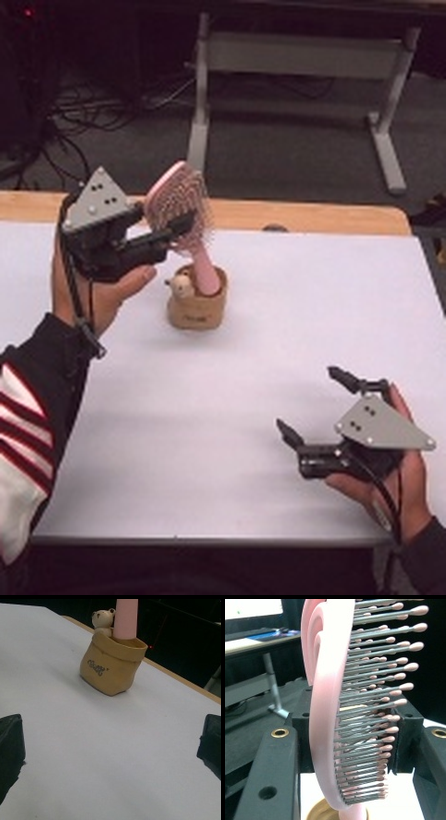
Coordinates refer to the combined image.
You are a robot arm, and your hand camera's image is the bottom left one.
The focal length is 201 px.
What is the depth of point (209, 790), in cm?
19.7
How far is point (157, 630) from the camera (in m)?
1.802
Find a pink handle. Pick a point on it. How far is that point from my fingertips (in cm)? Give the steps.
Where the fingertips would meet: at (111, 721), depth ≈ 11.2 cm
Pink handle: at (126, 617), depth ≈ 25.7 cm
Forward = object depth - fingertip depth = 25.7 - 11.2 = 14.5 cm
Right of the fingertips ≈ 3.1 cm
Down from the fingertips ≈ -12.5 cm
Total distance = √(forward² + right² + down²) = √(14.5² + 3.1² + (-12.5)²) = 19.4 cm
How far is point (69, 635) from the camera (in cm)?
47.6
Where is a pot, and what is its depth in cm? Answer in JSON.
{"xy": [112, 663], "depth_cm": 26.8}
